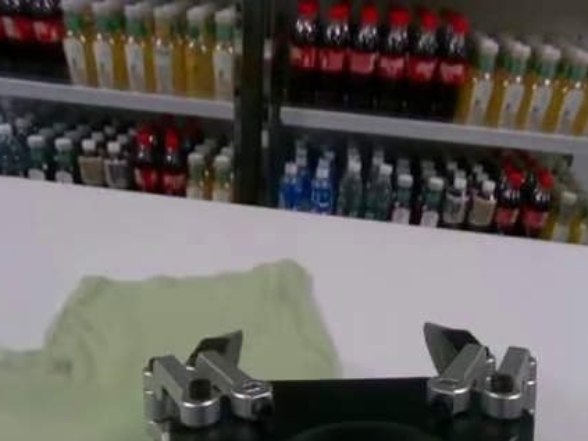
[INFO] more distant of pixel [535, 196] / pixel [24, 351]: pixel [535, 196]
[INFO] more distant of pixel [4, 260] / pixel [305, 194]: pixel [305, 194]
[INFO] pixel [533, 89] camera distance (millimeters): 1047
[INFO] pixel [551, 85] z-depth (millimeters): 1036
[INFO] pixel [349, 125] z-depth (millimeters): 1113
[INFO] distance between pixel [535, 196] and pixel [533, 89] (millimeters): 266
